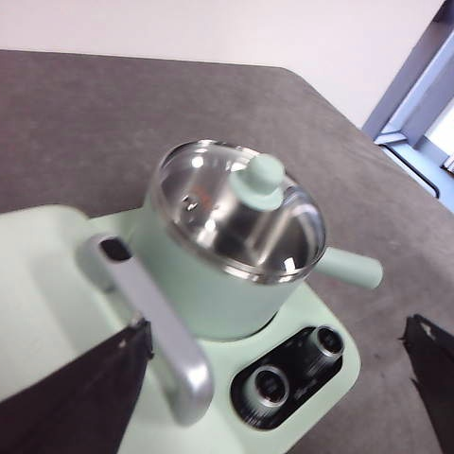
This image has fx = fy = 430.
How far is the chrome handle at pixel column 105, row 257 in front of your fingers, counting only the direction they point? -> 15.5 cm.
What lateral offset do the fingertips have to make up to be aligned with the chrome handle at pixel column 105, row 257? -> Left 11.6 cm.
